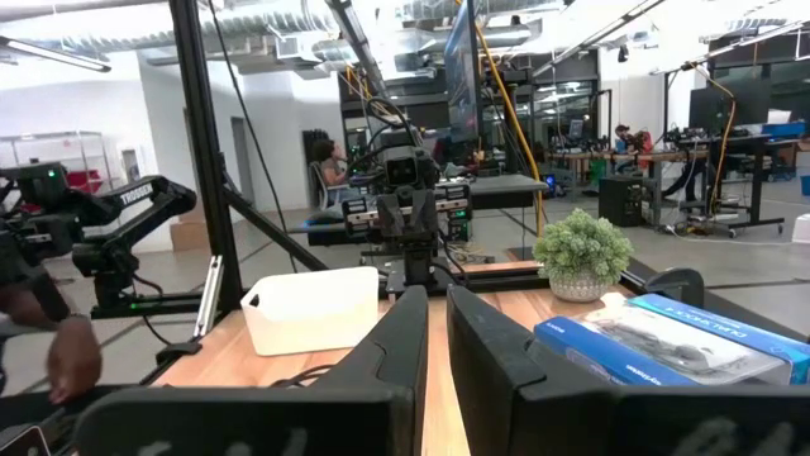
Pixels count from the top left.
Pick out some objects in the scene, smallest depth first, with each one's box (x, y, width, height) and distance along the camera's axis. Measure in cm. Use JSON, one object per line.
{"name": "blue product box", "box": [628, 294, 182, 91], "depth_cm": 36.0}
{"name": "white plastic bin", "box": [240, 267, 138, 89], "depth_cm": 57.4}
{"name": "green potted plant", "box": [534, 209, 99, 92], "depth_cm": 62.6}
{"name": "office chair", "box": [644, 269, 61, 40], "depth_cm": 65.0}
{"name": "white plastic bin", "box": [792, 214, 18, 30], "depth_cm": 355.9}
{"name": "large monitor", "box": [690, 79, 82, 54], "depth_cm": 402.1}
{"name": "cardboard box", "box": [170, 222, 40, 29], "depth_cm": 520.4}

